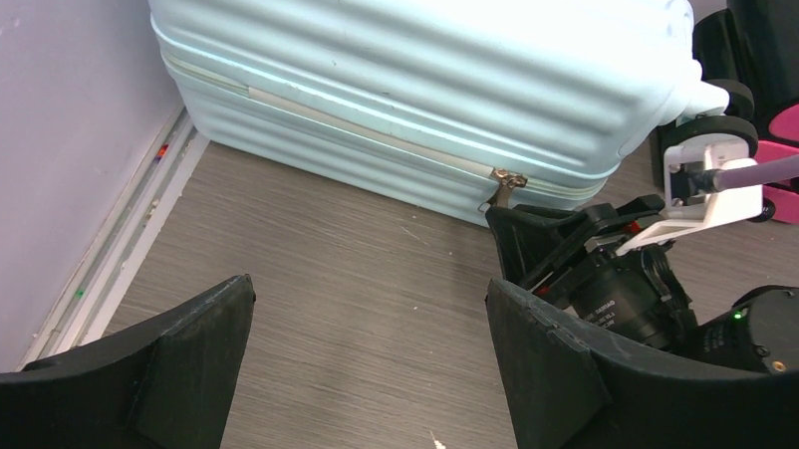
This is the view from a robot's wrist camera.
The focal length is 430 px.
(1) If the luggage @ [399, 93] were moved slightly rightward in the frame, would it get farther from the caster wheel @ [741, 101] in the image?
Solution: no
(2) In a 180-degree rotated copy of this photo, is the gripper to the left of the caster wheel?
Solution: no
